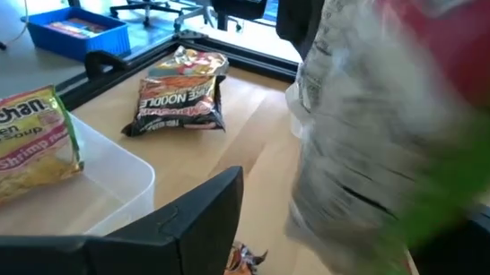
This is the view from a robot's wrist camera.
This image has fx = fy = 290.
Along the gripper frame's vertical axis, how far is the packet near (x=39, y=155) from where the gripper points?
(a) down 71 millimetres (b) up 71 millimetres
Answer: a
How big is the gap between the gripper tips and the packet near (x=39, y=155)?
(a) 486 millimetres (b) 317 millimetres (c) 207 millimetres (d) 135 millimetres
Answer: b
